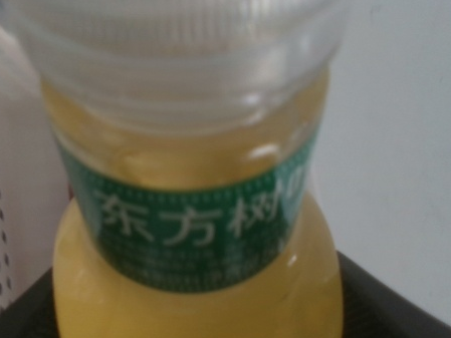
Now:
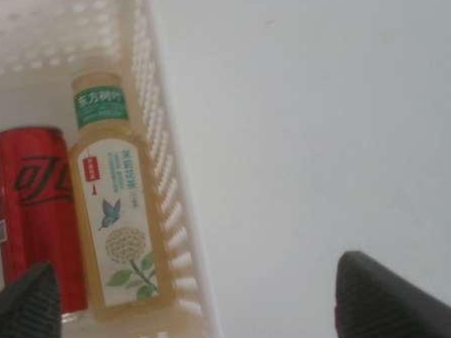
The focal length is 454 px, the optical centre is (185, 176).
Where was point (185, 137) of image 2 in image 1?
hidden
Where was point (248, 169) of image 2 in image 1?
[352, 183]
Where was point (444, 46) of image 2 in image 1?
out of view
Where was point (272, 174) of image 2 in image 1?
[380, 190]
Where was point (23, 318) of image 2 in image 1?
on the gripper
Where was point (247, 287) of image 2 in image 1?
hidden
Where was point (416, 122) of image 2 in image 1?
out of view
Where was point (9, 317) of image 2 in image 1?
on the gripper
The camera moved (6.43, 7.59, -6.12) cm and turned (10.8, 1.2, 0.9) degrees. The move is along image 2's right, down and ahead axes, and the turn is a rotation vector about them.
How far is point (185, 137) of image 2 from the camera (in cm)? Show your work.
Same point in image 1: hidden, so can't triangulate
Depth by eye ≈ 41.0 cm
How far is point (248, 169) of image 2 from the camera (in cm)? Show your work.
Same point in image 1: (352, 183)
Lens distortion: small
Without the rotation = (352, 183) rotated by (-10.8, -1.2, -0.9) degrees = (345, 267)
Disparity in y = 267 − 169 = 98 px
Pixels from centre = 267 − 176 = 91 px
Depth = (focal length × move down − pixels from centre × move ahead) / disparity = (454 × 7.59 − 91 × (-6.12)) / 98 = (3445.86 − (-556.92)) / 98 = 4002.78 / 98 = 40.8 cm
